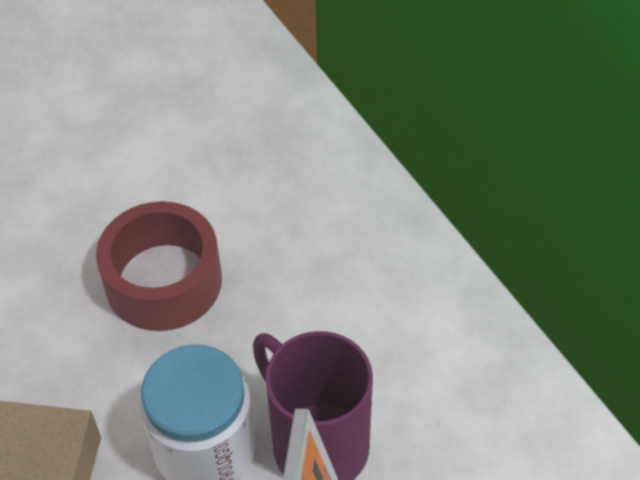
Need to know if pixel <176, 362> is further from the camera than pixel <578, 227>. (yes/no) No.
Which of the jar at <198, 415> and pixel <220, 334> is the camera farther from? Pixel <220, 334>.
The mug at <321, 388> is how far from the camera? 88.6cm.
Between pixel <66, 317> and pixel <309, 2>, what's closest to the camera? Pixel <66, 317>.
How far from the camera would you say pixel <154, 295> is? 91.6cm.
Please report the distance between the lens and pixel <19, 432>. 84.9cm.
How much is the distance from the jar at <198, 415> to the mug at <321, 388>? 12.4cm.
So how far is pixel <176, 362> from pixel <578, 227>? 60.7cm.
